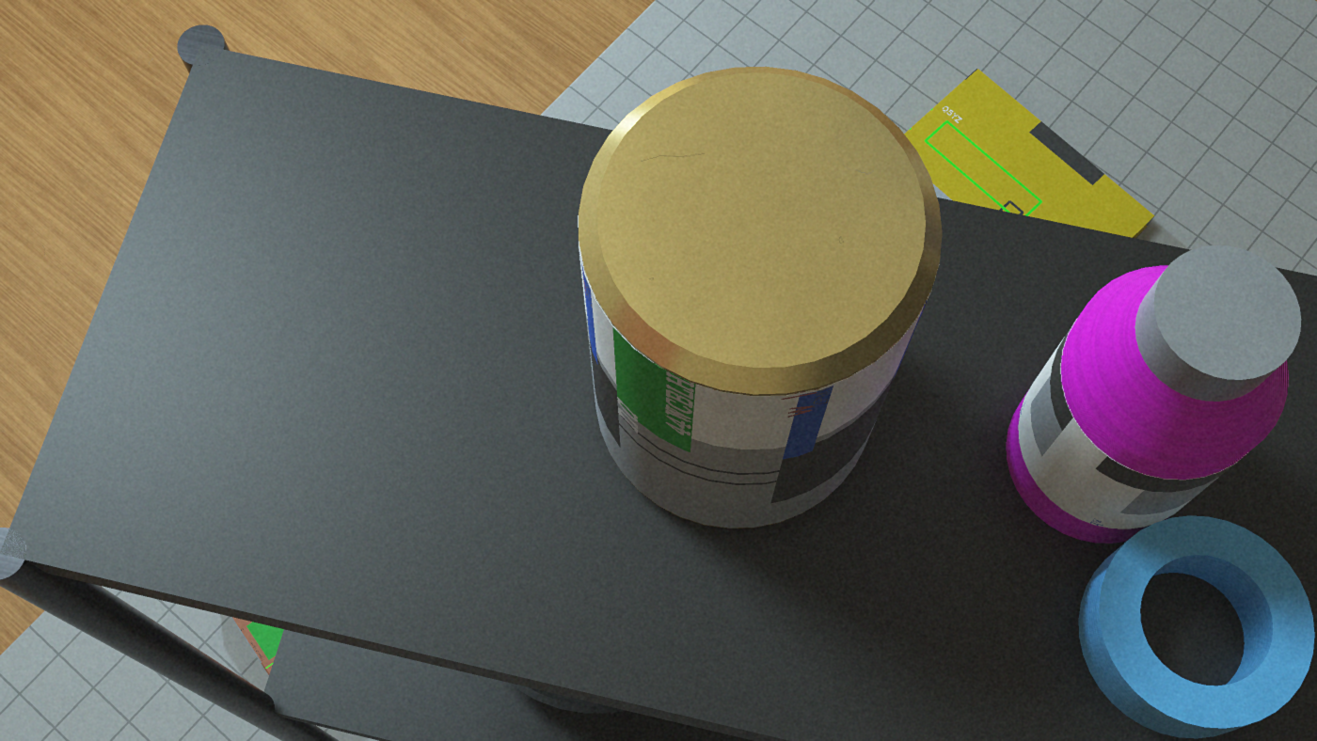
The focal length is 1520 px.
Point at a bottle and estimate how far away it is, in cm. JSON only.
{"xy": [1154, 393], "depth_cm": 32.2}
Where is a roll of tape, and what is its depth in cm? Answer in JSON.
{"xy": [1255, 603], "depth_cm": 37.6}
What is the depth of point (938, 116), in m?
1.065
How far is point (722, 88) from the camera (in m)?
0.315
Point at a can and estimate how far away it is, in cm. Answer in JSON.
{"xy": [751, 288], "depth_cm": 29.9}
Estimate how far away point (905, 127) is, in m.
1.082
